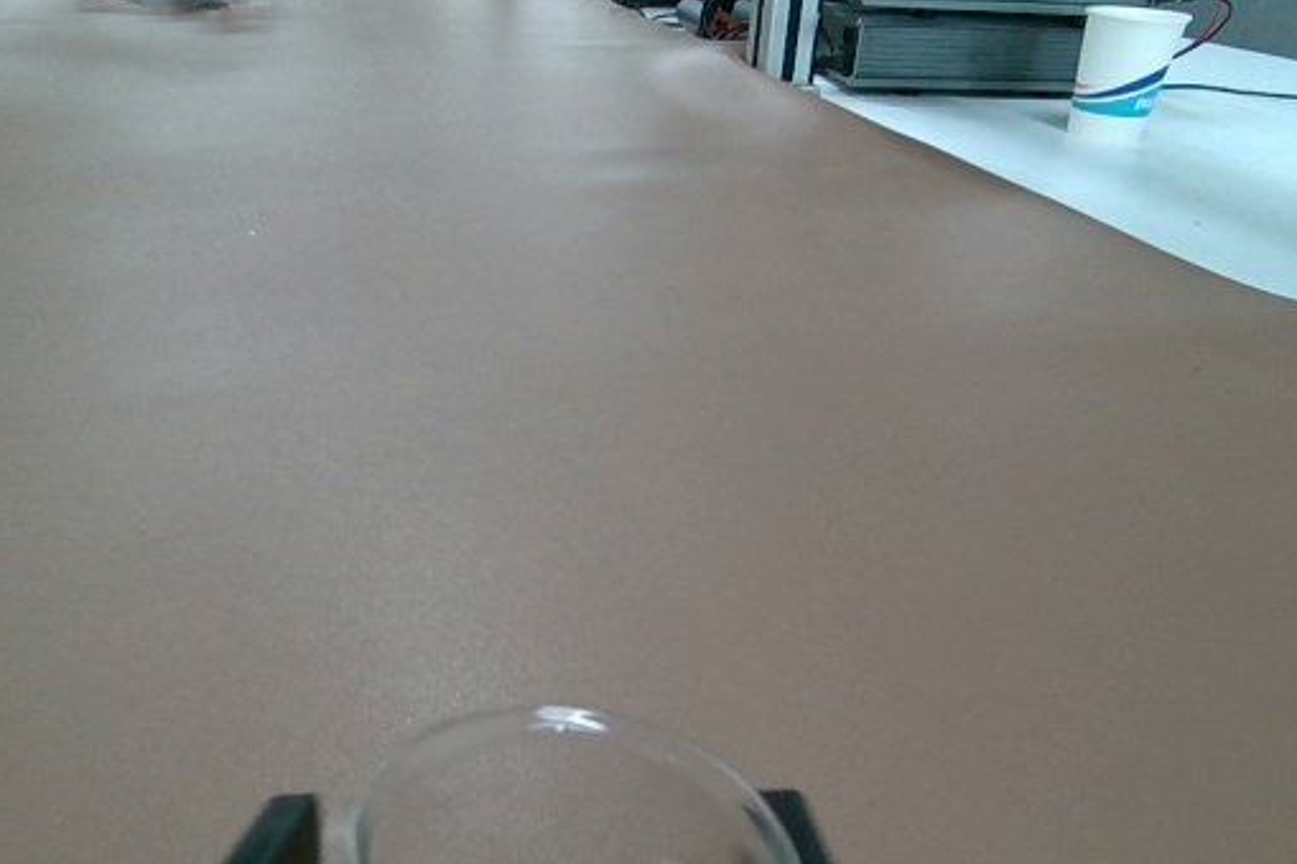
the cup at (1127, 44) observed depth: 687 millimeters
the cup at (1127, 44) measured width: 57 millimeters
the cup at (1127, 44) length: 90 millimeters
